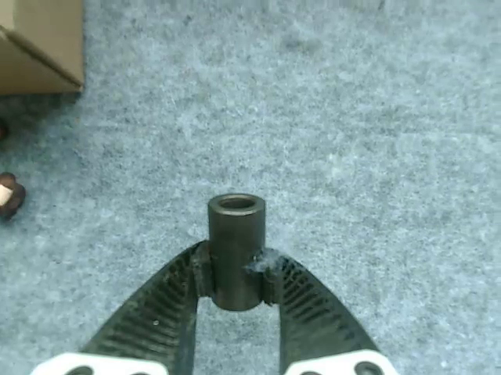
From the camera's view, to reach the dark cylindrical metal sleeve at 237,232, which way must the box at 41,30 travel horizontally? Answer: right
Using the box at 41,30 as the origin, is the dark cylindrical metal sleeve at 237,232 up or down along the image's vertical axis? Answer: down
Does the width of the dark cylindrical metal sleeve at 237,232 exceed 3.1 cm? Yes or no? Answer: no
